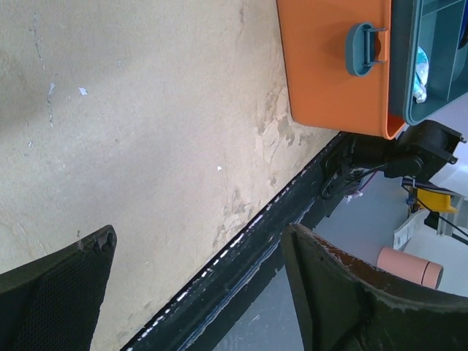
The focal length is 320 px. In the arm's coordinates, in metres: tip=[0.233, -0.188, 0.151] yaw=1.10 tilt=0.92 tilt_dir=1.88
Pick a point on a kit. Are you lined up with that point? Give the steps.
Kit: at (330, 66)
Going straight down, the gripper lands at: (88, 178)
Offset right in the picture ≈ 0.248 m
Offset up in the picture ≈ 0.098 m
Picture right, in the arm's axes = (cos(yaw), sin(yaw)) = (cos(1.10), sin(1.10)) = (0.454, 0.891)
Picture up, in the arm's axes = (-sin(yaw), cos(yaw)) = (-0.891, 0.454)
Move = offset right × picture right + offset up × picture up = 0.248 × (0.454, 0.891) + 0.098 × (-0.891, 0.454) = (0.025, 0.265) m
Target = tip + move = (0.233, -0.188) + (0.025, 0.265) = (0.258, 0.077) m
Distance to move = √(0.025² + 0.265²) = 0.266 m
Lined up (within 0.02 m)? 0.266 ≥ 0.02, so no
